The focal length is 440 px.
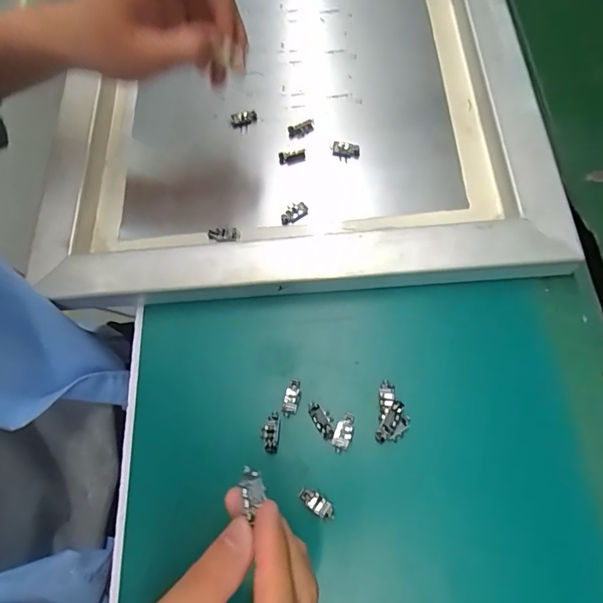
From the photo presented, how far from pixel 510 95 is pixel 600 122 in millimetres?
79

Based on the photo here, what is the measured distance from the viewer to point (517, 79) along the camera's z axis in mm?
399

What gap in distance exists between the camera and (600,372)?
309 mm

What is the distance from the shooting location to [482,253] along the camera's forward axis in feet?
1.044

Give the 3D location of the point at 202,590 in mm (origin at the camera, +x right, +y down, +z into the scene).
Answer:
(-42, 124, 189)

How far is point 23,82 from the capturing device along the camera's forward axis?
1.126 ft

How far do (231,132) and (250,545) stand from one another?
383 millimetres

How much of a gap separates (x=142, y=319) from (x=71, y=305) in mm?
57

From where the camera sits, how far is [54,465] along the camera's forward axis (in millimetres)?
353

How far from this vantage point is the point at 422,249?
1.066ft

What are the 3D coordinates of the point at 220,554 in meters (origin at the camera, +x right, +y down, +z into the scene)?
(-0.036, 0.113, 0.196)

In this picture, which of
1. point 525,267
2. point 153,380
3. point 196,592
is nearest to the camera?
point 196,592

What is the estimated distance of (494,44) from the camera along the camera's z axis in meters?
0.414

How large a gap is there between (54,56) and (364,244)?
0.865ft

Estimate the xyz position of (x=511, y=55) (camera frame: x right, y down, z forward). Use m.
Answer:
(0.189, -0.222, 0.404)

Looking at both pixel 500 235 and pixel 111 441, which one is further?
pixel 111 441

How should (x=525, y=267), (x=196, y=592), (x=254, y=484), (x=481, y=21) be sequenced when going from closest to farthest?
(x=196, y=592), (x=254, y=484), (x=525, y=267), (x=481, y=21)

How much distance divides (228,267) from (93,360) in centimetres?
14.4

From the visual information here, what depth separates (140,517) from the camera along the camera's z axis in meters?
0.348

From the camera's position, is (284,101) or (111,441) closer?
(111,441)

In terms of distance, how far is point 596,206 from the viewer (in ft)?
1.190

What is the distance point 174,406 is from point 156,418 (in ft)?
0.060
